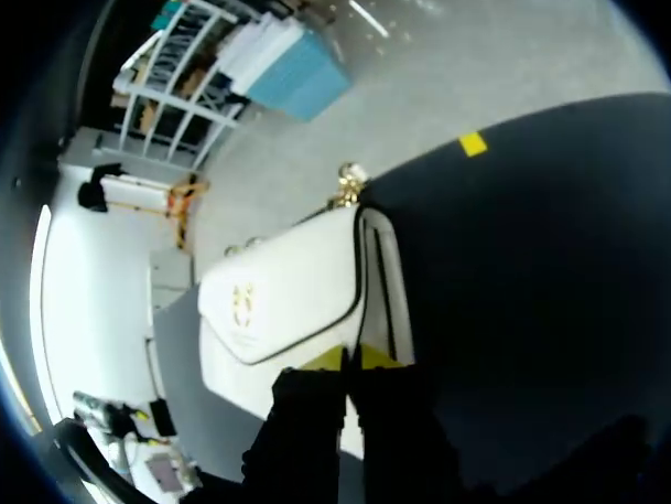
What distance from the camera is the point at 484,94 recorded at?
0.769 meters

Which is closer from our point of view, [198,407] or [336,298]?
[336,298]

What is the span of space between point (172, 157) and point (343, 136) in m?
3.165

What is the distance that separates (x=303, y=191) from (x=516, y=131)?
1.375m

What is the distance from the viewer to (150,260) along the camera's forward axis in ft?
7.391

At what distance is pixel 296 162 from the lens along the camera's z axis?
4.911 feet

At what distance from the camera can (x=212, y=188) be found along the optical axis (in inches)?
102.13

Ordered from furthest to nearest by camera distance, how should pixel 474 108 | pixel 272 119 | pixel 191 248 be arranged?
1. pixel 191 248
2. pixel 272 119
3. pixel 474 108

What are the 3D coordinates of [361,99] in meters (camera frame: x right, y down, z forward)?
(0.151, -0.946, 1.228)

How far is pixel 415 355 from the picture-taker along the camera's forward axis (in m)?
0.124

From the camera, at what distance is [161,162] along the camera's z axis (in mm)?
2579

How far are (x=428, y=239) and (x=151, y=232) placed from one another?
344.0cm

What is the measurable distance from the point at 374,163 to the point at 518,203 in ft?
3.589

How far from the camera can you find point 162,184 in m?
2.645

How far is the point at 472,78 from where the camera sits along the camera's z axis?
0.807 meters

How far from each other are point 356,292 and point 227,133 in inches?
132.26

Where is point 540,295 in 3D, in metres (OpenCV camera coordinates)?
(0.105, 0.022, 0.085)

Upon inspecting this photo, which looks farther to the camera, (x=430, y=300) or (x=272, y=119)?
(x=272, y=119)

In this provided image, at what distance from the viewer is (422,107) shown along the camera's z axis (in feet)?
3.189

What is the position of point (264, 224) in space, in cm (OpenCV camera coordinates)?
(-51.1, -19.9, 163.5)

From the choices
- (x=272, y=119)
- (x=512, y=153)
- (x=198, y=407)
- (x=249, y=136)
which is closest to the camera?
(x=512, y=153)

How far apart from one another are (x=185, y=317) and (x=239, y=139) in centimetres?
247.5

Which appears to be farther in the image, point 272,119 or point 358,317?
point 272,119
